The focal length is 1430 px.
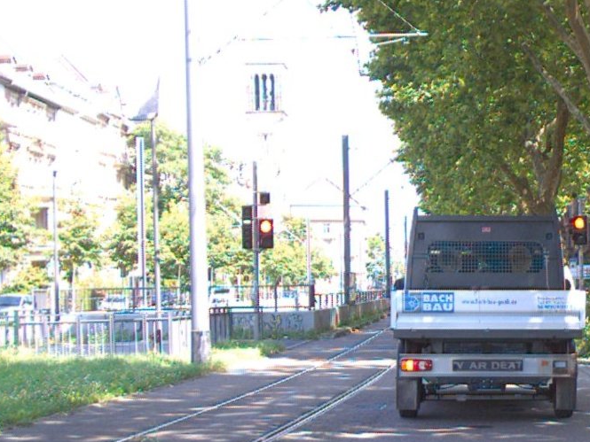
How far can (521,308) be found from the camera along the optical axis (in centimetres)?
1480

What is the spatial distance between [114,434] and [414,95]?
31454 mm

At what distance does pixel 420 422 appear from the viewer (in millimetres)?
15556

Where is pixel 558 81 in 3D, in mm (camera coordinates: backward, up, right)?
(-38097, 3611, 7022)

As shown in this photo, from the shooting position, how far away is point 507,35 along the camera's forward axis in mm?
33372

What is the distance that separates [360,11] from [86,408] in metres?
15.0

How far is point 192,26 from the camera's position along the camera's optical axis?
2611cm

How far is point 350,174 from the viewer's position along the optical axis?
56667 mm

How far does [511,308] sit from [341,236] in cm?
4127

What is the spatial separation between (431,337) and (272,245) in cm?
2289

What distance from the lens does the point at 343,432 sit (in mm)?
14839

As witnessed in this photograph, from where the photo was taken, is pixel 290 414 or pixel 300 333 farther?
pixel 300 333

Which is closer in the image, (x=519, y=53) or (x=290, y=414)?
(x=290, y=414)

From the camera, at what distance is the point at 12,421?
53.2 ft

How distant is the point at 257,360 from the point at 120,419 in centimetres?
1262

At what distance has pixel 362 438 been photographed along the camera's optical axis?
47.0 feet

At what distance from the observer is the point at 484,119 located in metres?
39.0

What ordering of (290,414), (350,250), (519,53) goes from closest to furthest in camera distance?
1. (290,414)
2. (519,53)
3. (350,250)

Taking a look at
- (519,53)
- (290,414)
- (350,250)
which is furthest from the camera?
(350,250)

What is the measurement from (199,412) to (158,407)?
28.3 inches

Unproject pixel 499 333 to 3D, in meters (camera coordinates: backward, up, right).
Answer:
(-14.85, -1.12, 2.12)

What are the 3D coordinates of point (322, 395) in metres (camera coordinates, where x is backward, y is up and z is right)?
(-19.70, -2.27, 0.37)
